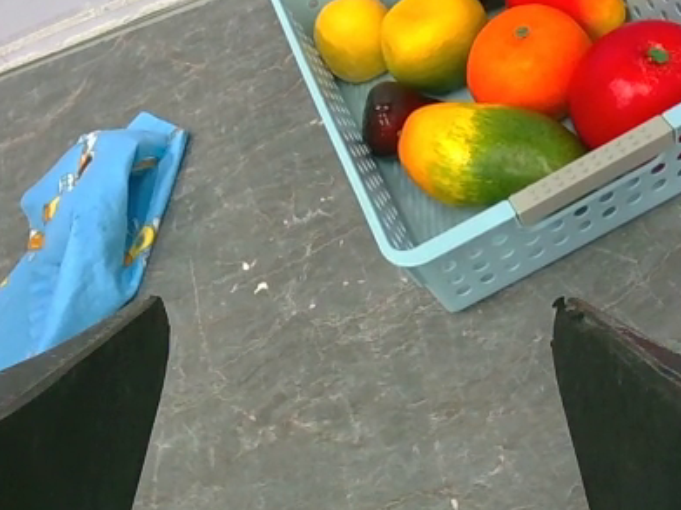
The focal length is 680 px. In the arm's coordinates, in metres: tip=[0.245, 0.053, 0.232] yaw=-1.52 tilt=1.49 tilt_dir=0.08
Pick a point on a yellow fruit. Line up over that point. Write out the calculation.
Yellow fruit: at (349, 23)
Going straight down, the gripper lands at: (560, 508)
Error right in the picture ≈ -0.085 m
Error up in the picture ≈ 0.328 m
Picture right, in the arm's axes = (cos(yaw), sin(yaw)) = (cos(-1.52), sin(-1.52)) = (0.051, -0.999)
Picture up, in the arm's axes = (-sin(yaw), cos(yaw)) = (0.999, 0.051)
Move = error right × picture right + error up × picture up = -0.085 × (0.051, -0.999) + 0.328 × (0.999, 0.051) = (0.323, 0.102) m
New position = tip + move = (0.245, 0.053) + (0.323, 0.102) = (0.568, 0.155) m
Distance to move = √(0.323² + 0.102²) = 0.339 m
Lined up already (within 0.02 m)? 0.339 ≥ 0.02, so no
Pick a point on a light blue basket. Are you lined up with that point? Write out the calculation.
Light blue basket: at (460, 253)
Going straight down, the gripper lands at: (560, 508)
Error right in the picture ≈ -0.018 m
Error up in the picture ≈ 0.108 m
Picture right, in the arm's axes = (cos(yaw), sin(yaw)) = (cos(-1.52), sin(-1.52)) = (0.051, -0.999)
Picture up, in the arm's axes = (-sin(yaw), cos(yaw)) = (0.999, 0.051)
Move = error right × picture right + error up × picture up = -0.018 × (0.051, -0.999) + 0.108 × (0.999, 0.051) = (0.107, 0.023) m
New position = tip + move = (0.245, 0.053) + (0.107, 0.023) = (0.352, 0.076) m
Distance to move = √(0.107² + 0.023²) = 0.109 m
Lined up (within 0.02 m)? 0.109 ≥ 0.02, so no
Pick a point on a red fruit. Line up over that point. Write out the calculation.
Red fruit: at (650, 63)
Going straight down, the gripper lands at: (560, 508)
Error right in the picture ≈ 0.091 m
Error up in the picture ≈ 0.188 m
Picture right, in the arm's axes = (cos(yaw), sin(yaw)) = (cos(-1.52), sin(-1.52)) = (0.051, -0.999)
Picture up, in the arm's axes = (-sin(yaw), cos(yaw)) = (0.999, 0.051)
Move = error right × picture right + error up × picture up = 0.091 × (0.051, -0.999) + 0.188 × (0.999, 0.051) = (0.192, -0.081) m
New position = tip + move = (0.245, 0.053) + (0.192, -0.081) = (0.437, -0.028) m
Distance to move = √(0.192² + (-0.081)²) = 0.208 m
Lined up already (within 0.02 m)? 0.208 ≥ 0.02, so no
